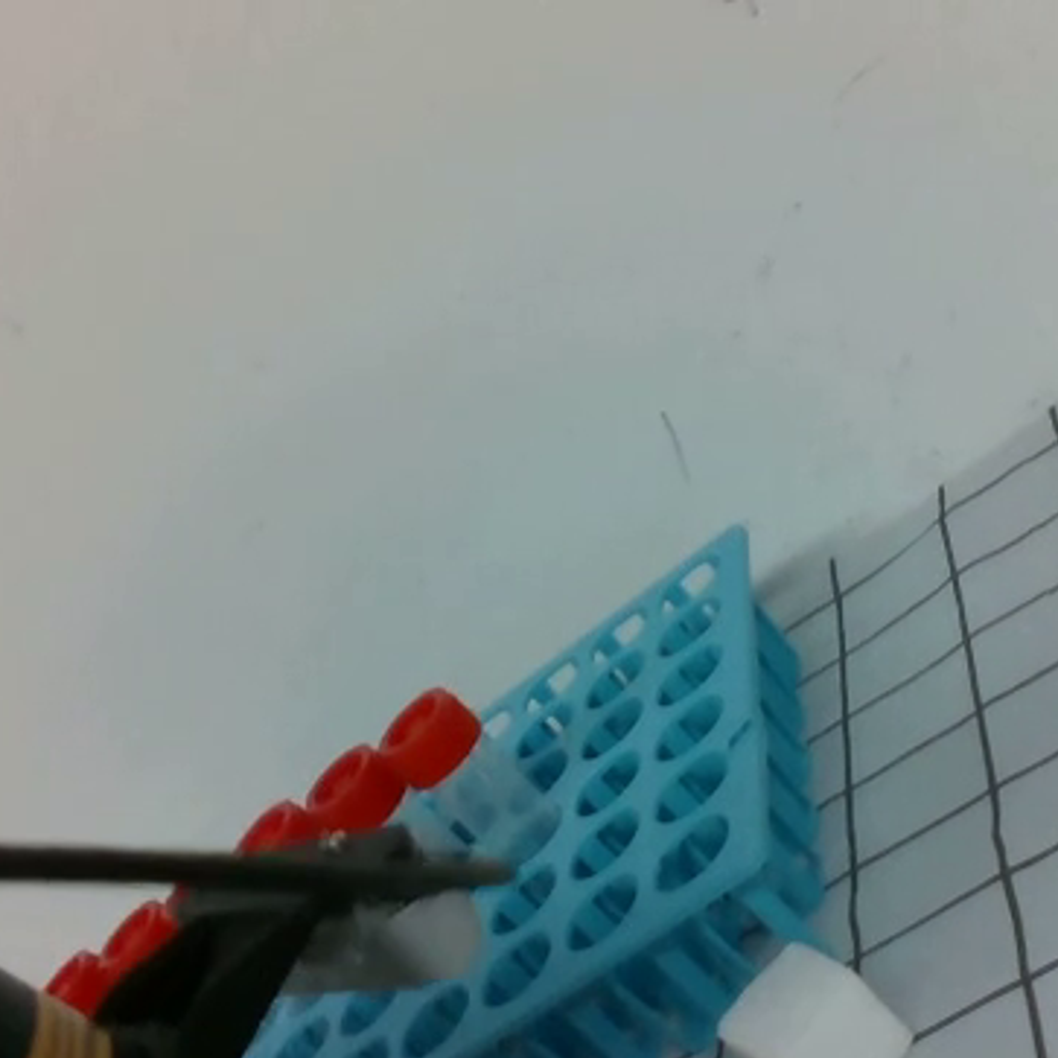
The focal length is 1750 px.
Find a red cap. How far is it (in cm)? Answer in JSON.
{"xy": [429, 735], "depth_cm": 48.4}
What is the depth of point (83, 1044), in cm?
29.4
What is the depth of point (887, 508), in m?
0.590
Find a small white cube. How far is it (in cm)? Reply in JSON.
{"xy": [805, 1027], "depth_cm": 40.4}
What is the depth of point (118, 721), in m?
0.665
